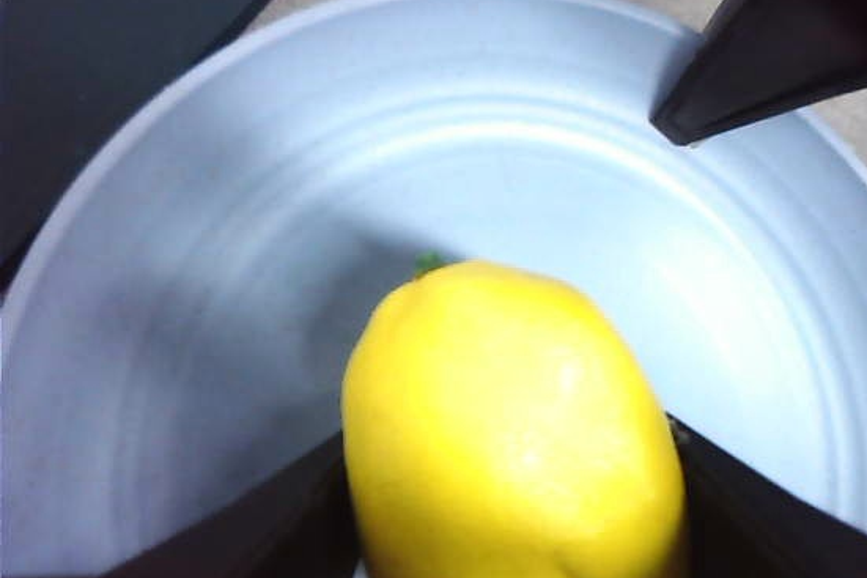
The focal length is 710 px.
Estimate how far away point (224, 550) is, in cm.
8.5
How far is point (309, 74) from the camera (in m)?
0.173
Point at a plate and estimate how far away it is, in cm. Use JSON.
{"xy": [630, 199], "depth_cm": 21.1}
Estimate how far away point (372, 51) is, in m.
0.178
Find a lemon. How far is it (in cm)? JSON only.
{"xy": [512, 466], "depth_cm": 9.1}
